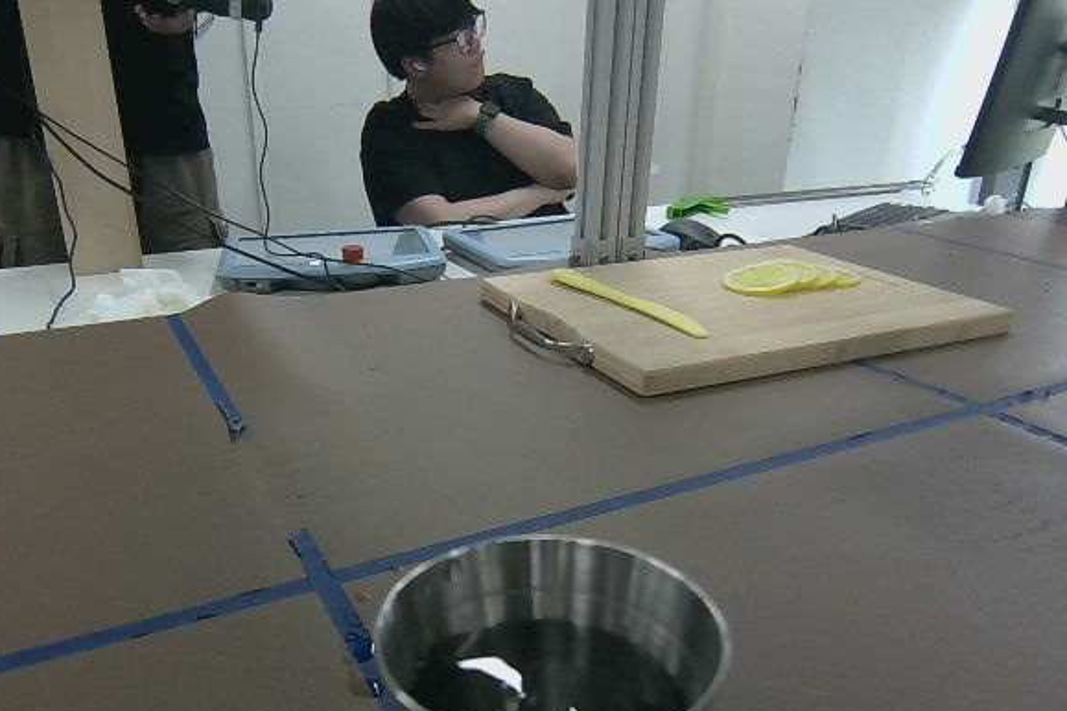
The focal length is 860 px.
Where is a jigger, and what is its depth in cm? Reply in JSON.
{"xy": [553, 664], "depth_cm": 19.7}
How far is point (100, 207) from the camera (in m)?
1.151
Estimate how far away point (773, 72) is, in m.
2.509
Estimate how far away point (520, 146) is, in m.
1.795
